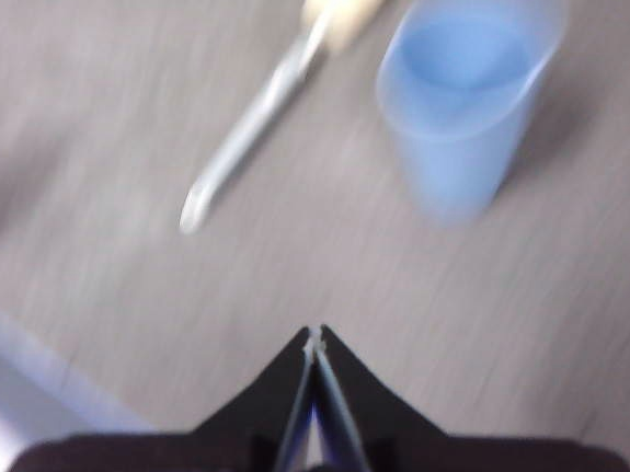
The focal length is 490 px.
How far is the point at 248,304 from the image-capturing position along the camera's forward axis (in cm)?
35.7

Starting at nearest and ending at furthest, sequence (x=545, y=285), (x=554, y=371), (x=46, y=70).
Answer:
(x=554, y=371) < (x=545, y=285) < (x=46, y=70)

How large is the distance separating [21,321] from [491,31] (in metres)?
0.415

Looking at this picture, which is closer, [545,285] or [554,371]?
[554,371]

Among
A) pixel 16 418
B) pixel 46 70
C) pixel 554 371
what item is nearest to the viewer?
pixel 554 371

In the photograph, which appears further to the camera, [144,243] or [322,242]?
[144,243]

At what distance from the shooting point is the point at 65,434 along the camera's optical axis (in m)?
0.345

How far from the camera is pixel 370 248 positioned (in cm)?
35.3

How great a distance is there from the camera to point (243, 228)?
15.45 inches

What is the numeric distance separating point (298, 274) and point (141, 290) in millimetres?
129

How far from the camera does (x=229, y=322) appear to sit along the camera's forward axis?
0.355 metres

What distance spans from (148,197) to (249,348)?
0.587 ft

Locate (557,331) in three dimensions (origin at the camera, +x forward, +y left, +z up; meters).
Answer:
(0.292, -0.143, -0.056)

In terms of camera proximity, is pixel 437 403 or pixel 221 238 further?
pixel 221 238

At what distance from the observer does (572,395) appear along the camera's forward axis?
10.79 inches

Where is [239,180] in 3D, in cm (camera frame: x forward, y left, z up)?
(41.8, 6.4, 4.7)

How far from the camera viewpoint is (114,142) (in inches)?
19.04

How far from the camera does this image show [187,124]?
0.468m

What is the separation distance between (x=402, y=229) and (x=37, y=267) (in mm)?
316

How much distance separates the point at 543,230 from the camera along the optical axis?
0.324m

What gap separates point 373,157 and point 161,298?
0.198m

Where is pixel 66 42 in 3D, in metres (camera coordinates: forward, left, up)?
(0.594, 0.295, 0.231)

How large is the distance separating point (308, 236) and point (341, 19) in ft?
0.689
